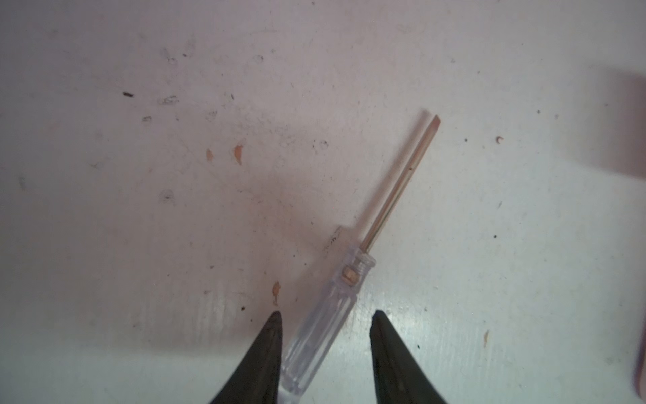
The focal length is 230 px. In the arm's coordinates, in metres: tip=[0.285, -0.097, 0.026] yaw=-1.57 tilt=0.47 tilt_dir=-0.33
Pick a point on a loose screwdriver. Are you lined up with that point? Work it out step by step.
Loose screwdriver: pixel (353, 275)
Where the gripper would land: (317, 306)
Offset right in the picture ≈ 0.019 m
Offset up in the picture ≈ 0.013 m
Picture right, in the arm's axes = (cos(yaw), sin(yaw)) = (cos(-1.57), sin(-1.57)) = (0.001, -1.000)
Picture up, in the arm's axes = (-sin(yaw), cos(yaw)) = (1.000, 0.001)
Move = offset right * picture right + offset up * picture up = 0.019 * (0.001, -1.000) + 0.013 * (1.000, 0.001) = (0.013, -0.019) m
Target = tip + move = (0.285, -0.097) + (0.013, -0.019) = (0.298, -0.116) m
Length of the move = sqrt(0.013^2 + (-0.019)^2) = 0.023 m
Lined up (within 0.02 m)? 0.023 >= 0.02, so no
